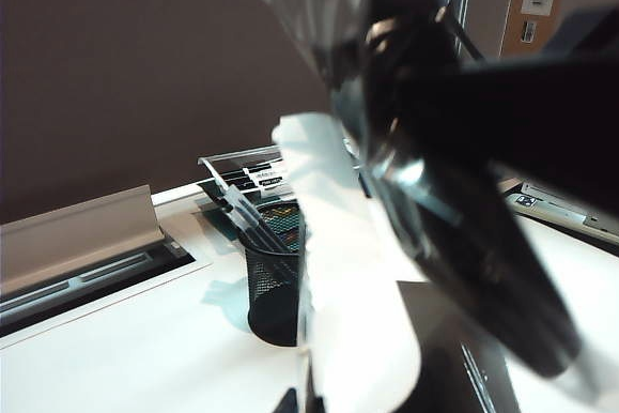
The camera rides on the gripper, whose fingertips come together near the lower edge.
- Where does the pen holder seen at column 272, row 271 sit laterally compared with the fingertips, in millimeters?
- 64 millimeters to the left.
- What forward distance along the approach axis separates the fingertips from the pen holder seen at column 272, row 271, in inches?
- The pen holder seen at column 272, row 271: 11.3 inches.
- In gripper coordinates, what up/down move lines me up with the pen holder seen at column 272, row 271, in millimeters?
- It's 175 millimeters down in the gripper's frame.
